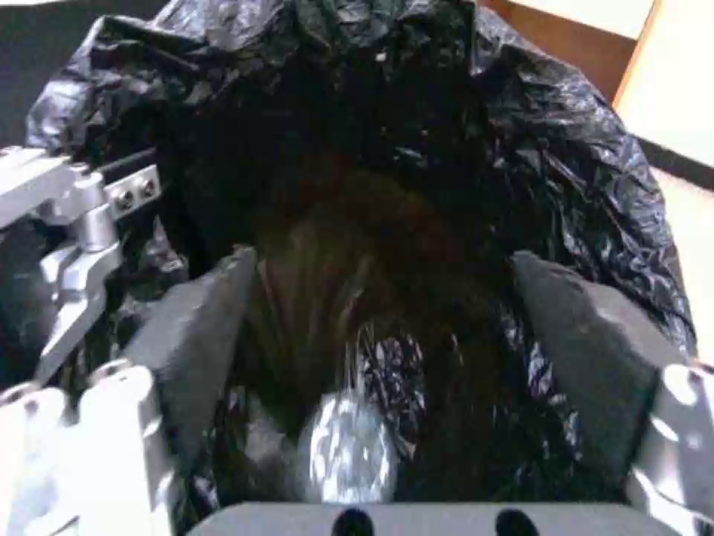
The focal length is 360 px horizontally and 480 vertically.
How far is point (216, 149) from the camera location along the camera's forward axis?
0.19 metres

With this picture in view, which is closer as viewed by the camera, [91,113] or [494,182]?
[91,113]

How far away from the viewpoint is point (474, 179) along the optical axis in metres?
0.22

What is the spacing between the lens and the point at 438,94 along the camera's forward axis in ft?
0.67

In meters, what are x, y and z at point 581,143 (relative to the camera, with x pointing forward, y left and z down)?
(0.173, -0.109, -0.046)

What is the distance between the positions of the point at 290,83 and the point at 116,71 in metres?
0.08

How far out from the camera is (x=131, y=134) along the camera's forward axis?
0.482 feet

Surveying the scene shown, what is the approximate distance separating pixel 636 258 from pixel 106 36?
0.23 meters

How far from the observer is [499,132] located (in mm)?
199

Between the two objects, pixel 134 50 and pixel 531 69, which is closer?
pixel 134 50

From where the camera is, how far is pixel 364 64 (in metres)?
0.19

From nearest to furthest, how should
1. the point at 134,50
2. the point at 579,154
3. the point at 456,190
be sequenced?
the point at 134,50 → the point at 579,154 → the point at 456,190

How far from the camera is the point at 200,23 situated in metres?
0.16

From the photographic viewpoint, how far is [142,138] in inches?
6.02

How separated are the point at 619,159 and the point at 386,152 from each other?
0.12 m

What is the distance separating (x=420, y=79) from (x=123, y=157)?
0.15 m

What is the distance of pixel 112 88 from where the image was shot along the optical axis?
0.13m

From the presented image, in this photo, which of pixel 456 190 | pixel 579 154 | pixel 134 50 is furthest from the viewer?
pixel 456 190

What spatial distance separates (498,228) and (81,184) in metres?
0.21

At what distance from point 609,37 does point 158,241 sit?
92.7cm

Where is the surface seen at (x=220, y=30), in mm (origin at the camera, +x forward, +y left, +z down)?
(164, 62, -82)

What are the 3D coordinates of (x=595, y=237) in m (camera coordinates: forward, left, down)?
(0.175, -0.116, -0.012)

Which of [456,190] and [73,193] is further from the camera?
[456,190]
